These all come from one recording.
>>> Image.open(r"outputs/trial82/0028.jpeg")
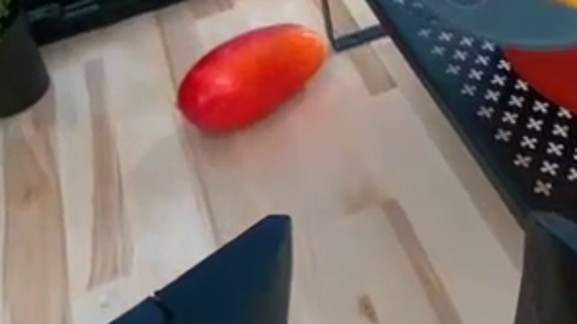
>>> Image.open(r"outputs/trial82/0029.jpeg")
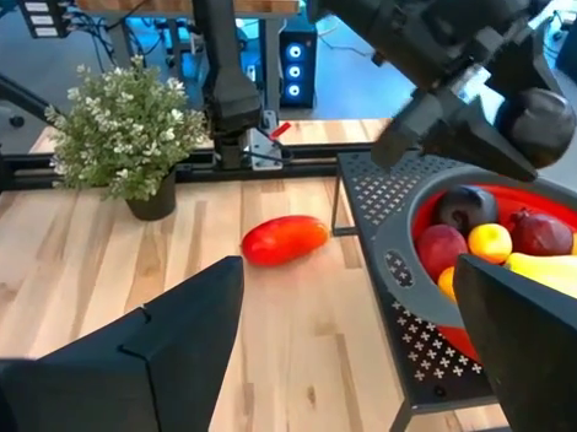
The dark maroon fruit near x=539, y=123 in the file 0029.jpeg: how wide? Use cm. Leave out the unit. 5.0
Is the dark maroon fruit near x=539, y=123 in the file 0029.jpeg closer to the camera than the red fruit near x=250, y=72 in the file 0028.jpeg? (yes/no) yes
